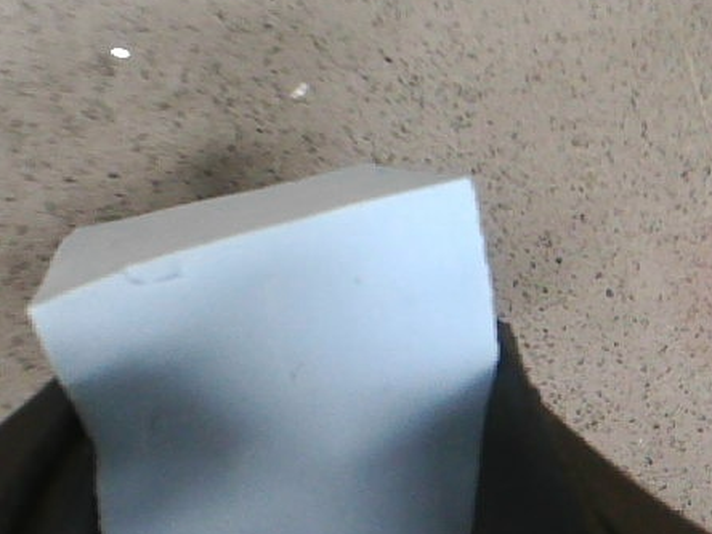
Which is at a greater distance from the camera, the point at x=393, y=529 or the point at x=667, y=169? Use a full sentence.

Between the point at x=393, y=529 and the point at x=667, y=169, the object deeper in the scene is the point at x=667, y=169.

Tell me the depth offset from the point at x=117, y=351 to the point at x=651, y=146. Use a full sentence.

Behind the point at x=117, y=351, at a greater camera distance, sits the point at x=651, y=146, by 20.8 cm.

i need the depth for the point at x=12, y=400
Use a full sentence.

As far as I can tell, the point at x=12, y=400 is 23.6 cm from the camera.

